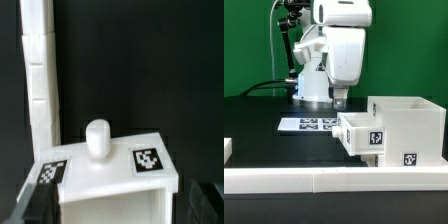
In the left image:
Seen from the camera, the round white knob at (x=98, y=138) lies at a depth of 11.3 centimeters.
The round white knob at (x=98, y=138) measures 1.8 centimeters across.
